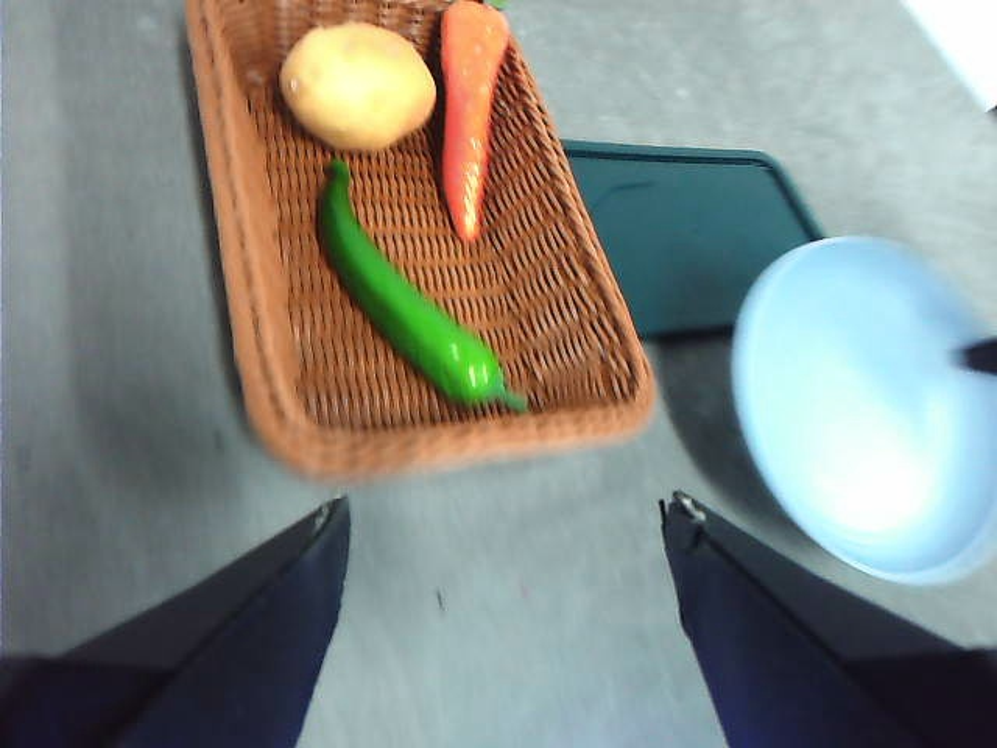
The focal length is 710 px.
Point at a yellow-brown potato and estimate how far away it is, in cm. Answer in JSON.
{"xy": [359, 86], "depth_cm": 36.9}
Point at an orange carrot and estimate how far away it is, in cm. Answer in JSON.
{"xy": [472, 109], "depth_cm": 40.9}
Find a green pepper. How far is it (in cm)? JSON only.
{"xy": [407, 296], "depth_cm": 35.3}
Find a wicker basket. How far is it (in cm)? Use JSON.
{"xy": [236, 232], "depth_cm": 31.2}
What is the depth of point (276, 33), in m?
0.389
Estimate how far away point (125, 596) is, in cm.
27.8
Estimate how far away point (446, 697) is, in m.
0.307
